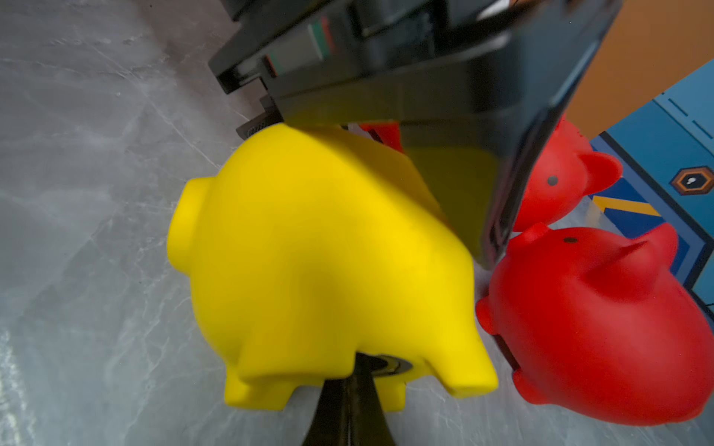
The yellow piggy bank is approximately 87 mm in width.
